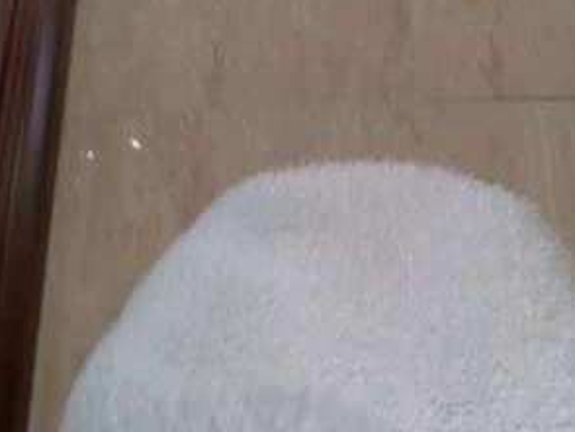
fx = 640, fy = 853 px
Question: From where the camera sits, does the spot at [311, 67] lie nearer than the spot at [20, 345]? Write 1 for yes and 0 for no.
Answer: 0

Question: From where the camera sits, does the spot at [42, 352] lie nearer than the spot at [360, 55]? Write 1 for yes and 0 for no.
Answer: 1

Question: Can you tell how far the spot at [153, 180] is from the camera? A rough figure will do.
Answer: 398 mm.

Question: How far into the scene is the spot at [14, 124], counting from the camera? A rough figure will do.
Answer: 395 mm.

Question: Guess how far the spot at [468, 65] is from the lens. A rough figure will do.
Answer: 417 mm.

